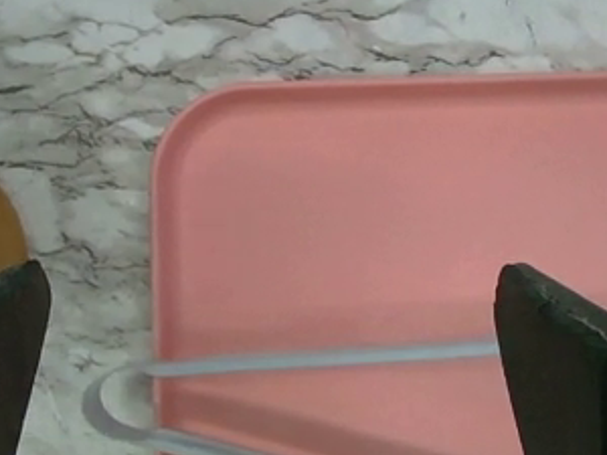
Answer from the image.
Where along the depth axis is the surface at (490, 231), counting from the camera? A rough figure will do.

~0.28 m

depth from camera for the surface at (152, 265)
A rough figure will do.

~0.27 m

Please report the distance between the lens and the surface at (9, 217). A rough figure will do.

~0.27 m

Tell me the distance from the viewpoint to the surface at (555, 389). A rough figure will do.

~0.12 m

